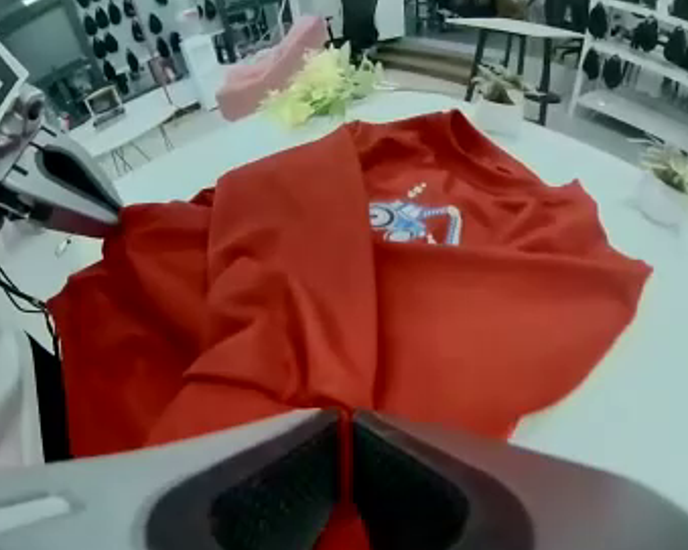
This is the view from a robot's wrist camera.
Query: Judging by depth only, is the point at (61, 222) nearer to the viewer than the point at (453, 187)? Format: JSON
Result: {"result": true}
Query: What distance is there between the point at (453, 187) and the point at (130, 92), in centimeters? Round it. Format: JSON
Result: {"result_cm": 431}
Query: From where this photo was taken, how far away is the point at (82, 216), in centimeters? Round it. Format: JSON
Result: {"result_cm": 19}
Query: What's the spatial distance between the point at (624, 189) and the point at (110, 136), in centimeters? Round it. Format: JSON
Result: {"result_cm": 165}
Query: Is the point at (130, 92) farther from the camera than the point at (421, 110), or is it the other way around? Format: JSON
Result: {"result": "point at (130, 92)"}
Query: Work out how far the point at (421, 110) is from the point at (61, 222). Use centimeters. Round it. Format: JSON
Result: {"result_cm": 46}
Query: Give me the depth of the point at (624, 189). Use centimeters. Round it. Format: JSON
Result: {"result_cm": 26}
